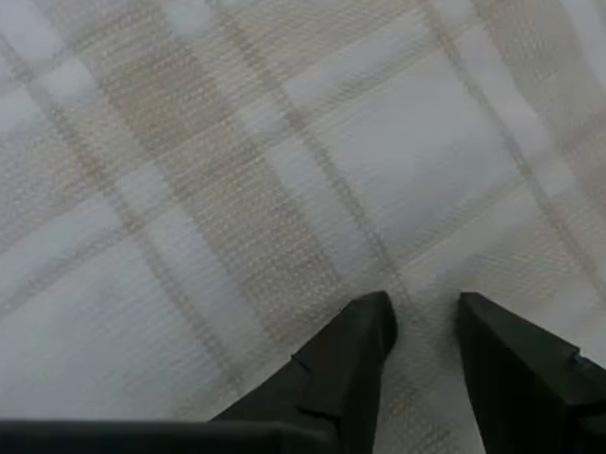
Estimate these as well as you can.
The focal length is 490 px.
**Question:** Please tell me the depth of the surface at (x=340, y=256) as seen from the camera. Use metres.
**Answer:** 0.106 m.

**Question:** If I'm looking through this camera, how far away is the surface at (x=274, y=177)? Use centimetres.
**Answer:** It's about 10.7 cm away.

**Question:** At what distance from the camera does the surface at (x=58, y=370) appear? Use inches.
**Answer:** Looks like 4.0 in.

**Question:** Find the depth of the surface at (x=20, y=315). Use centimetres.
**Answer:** It's about 10.2 cm away.

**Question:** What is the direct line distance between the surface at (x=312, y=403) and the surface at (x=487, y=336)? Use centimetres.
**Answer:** It's about 3.7 cm.

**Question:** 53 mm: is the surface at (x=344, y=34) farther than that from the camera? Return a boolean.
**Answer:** True

